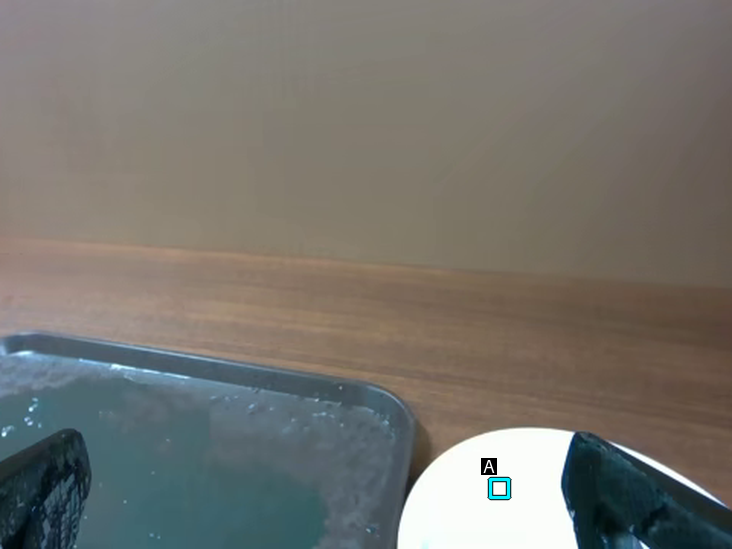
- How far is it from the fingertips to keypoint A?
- 251 millimetres
